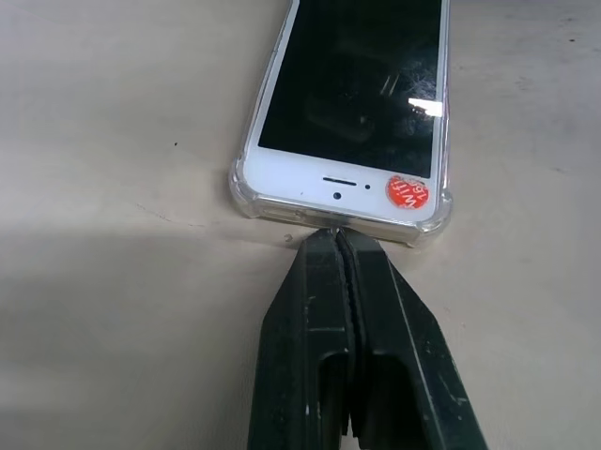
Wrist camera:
Compute the depth of the point at x=70, y=221 in camera coordinates. I need it in cm. Leave out the unit.
=> 10
Distance of the round orange sticker at x=408, y=192 from the lens, in cm? Leave out the unit.
=> 10
How far is the point at x=12, y=433 from me, looking through this camera, in cm? Leave out the unit.
=> 8
Could you estimate how far the point at x=472, y=350 is from the camera, in cm? Leave out the unit.
=> 9
